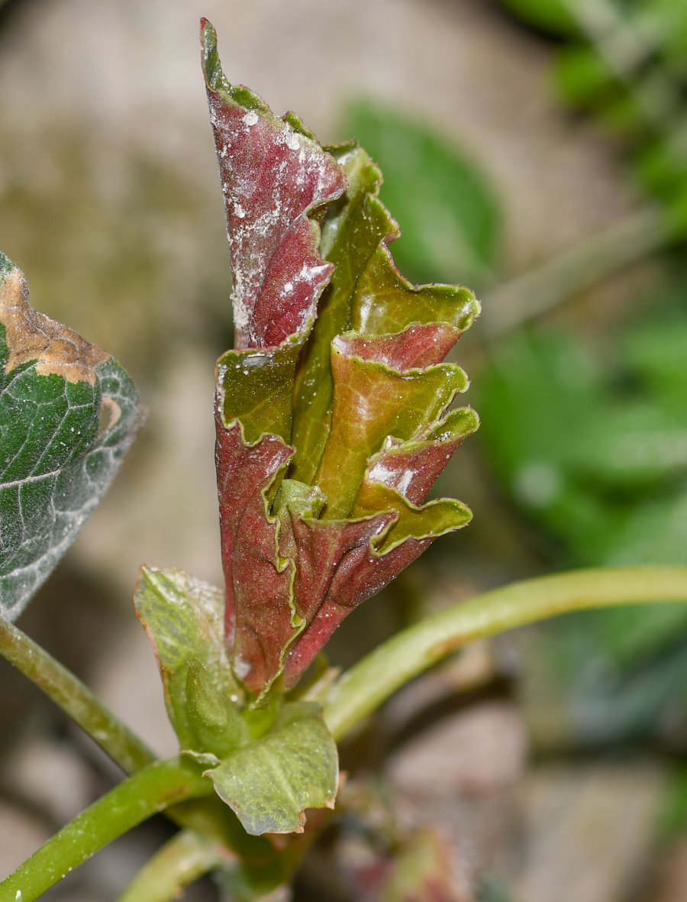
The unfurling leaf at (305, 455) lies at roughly 87 mm from the camera.
